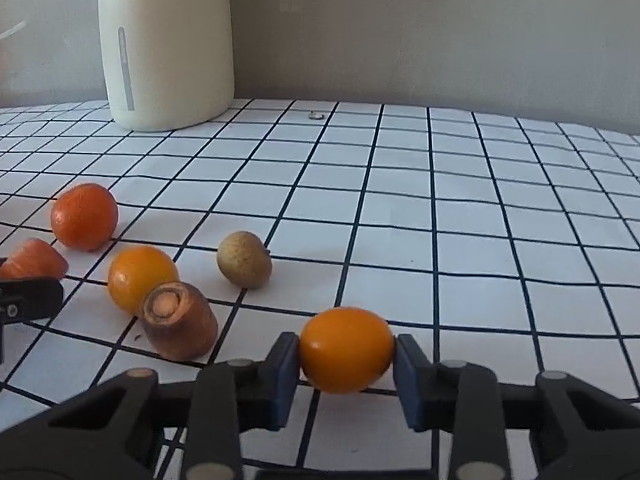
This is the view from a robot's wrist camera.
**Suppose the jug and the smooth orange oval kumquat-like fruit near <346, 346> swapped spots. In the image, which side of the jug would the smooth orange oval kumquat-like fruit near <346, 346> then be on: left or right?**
Left.

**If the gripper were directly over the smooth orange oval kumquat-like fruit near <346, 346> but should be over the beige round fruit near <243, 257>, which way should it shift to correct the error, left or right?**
Left.

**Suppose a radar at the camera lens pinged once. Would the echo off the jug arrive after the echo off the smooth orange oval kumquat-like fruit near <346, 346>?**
Yes.

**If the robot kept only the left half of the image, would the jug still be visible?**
Yes.

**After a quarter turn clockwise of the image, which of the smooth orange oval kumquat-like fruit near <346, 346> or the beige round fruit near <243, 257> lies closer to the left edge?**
The smooth orange oval kumquat-like fruit.

